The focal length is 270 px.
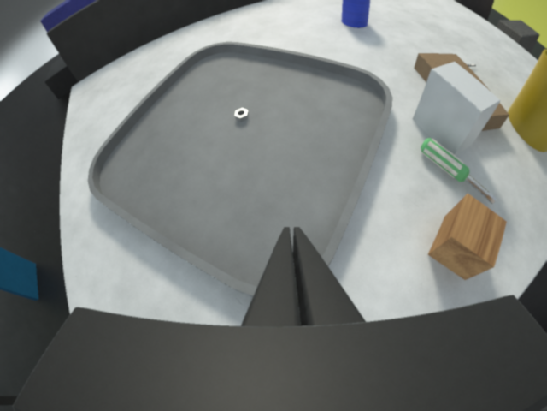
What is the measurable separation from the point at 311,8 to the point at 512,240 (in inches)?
18.63

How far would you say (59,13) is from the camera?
42.19 inches

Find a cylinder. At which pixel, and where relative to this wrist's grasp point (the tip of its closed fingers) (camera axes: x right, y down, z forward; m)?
(355, 13), offset (0.119, -0.316, 0.193)

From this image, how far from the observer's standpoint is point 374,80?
270mm

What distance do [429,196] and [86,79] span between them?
0.569 metres

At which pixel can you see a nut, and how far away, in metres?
(240, 113), 0.276 metres

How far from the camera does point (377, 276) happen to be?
194 millimetres

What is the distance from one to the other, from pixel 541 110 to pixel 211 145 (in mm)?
387

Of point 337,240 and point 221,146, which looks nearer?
point 337,240

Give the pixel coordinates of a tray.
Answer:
(247, 163)

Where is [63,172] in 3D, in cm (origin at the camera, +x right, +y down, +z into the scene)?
(-27.8, -4.4, 28.2)

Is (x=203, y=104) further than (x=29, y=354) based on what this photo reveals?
No

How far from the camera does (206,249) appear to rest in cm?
21.4

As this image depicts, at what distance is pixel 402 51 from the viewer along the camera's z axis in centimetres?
32.1

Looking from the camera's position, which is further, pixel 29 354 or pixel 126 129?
pixel 29 354

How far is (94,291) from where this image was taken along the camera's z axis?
208mm

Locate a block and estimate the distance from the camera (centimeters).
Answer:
(468, 238), 15.5 centimeters

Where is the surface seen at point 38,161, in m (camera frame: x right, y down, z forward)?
(-1.985, -0.372, 1.666)

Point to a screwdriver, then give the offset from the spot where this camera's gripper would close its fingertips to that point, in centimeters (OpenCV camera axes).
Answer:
(452, 165), offset (15.8, -5.6, 7.3)

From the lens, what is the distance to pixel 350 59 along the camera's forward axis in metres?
0.316

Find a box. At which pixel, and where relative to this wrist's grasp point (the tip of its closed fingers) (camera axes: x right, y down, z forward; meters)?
[454, 107], offset (0.155, -0.107, 0.057)

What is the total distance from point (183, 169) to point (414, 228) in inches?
8.62

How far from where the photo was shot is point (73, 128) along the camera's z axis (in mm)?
322
